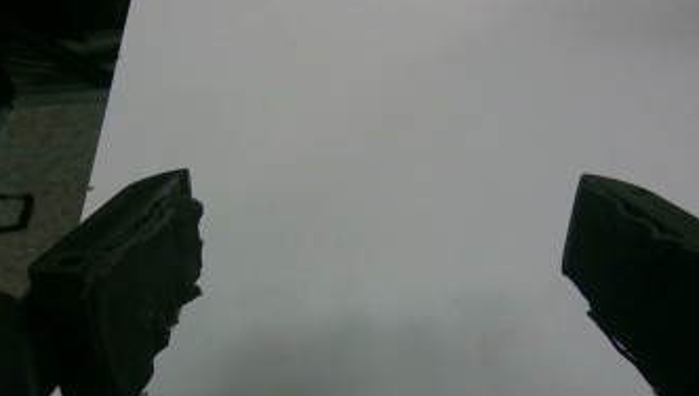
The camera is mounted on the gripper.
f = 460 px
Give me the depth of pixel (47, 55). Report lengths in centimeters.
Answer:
116.3cm.
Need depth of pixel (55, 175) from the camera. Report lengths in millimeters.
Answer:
1057mm.
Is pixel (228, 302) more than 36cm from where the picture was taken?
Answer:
No.
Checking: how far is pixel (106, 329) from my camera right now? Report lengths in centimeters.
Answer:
6.4cm.
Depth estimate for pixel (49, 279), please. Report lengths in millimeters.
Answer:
61mm.
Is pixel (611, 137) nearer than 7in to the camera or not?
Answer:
No.
